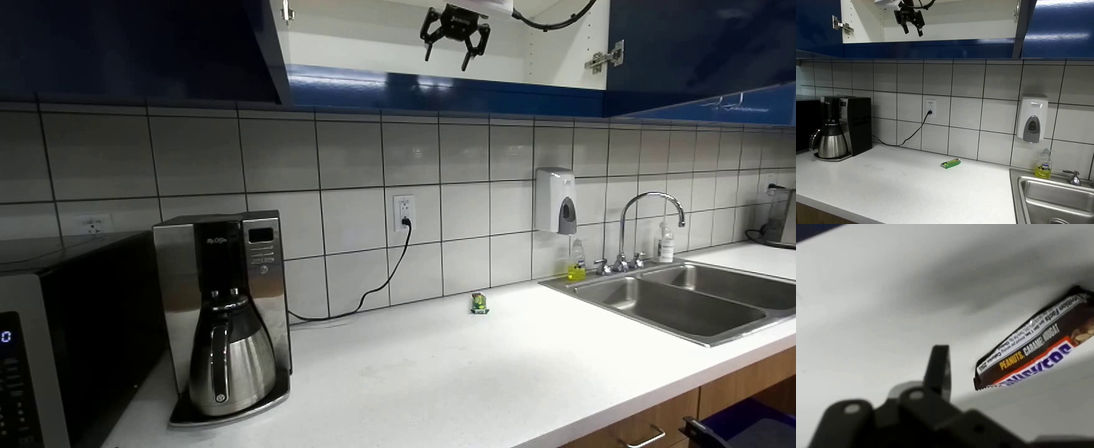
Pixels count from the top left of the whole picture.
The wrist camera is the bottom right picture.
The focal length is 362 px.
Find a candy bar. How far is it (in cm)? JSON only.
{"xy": [1046, 345], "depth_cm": 23.1}
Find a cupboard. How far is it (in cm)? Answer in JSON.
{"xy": [808, 350], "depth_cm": 19.7}
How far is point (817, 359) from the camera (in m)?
0.21
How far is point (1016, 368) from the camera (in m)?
0.25
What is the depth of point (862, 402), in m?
0.11
